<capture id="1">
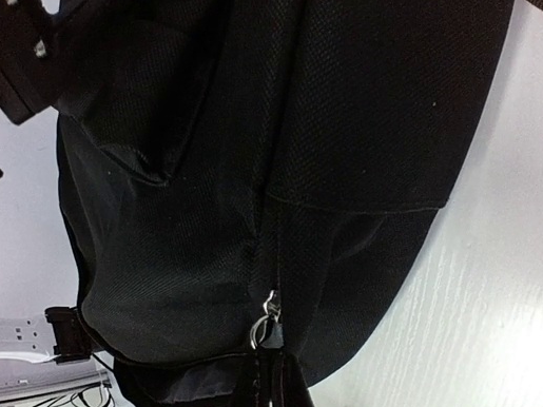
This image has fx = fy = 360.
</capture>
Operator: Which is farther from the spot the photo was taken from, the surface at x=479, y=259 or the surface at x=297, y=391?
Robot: surface at x=479, y=259
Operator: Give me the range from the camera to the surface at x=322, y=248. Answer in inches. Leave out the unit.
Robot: 4.6
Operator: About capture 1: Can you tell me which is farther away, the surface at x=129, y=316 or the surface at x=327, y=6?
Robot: surface at x=129, y=316
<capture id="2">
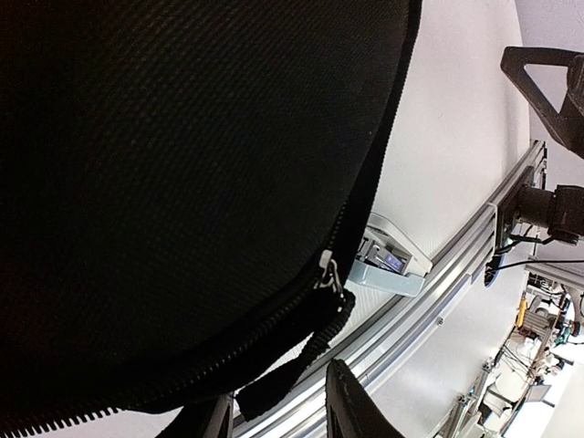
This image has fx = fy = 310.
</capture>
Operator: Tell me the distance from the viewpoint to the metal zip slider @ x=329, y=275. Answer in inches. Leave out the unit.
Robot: 3.6
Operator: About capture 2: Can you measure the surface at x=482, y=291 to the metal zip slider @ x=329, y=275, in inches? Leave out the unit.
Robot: 18.8
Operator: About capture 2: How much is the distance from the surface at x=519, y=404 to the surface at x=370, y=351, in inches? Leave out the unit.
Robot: 97.8
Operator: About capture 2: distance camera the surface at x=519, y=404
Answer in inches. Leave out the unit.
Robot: 61.3
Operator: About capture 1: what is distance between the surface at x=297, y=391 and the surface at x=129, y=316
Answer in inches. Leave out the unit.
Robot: 5.3
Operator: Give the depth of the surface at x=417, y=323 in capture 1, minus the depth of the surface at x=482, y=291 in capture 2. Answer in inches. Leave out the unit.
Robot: -9.9
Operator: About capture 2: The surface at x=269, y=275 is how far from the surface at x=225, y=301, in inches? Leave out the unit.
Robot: 0.5
